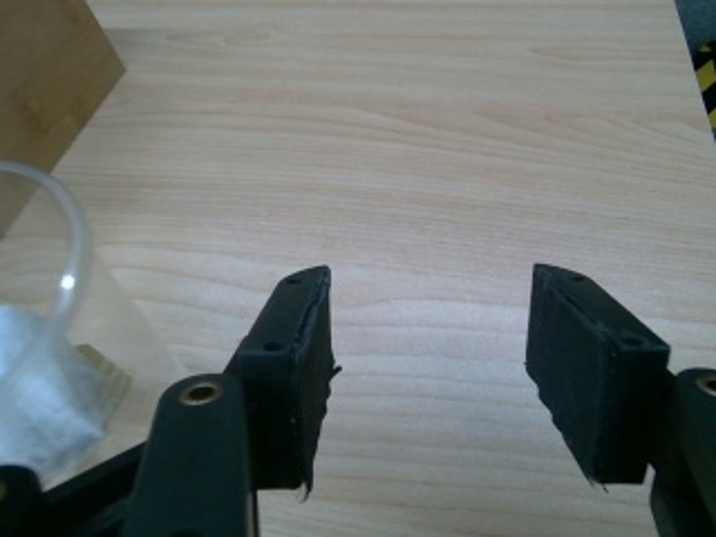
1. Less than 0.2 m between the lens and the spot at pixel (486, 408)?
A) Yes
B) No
A
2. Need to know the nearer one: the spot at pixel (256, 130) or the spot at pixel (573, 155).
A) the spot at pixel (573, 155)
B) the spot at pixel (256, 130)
A
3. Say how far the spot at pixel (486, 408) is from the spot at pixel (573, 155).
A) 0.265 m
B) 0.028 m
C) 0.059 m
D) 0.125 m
D
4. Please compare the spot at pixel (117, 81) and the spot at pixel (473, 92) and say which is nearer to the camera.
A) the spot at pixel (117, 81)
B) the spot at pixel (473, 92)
B
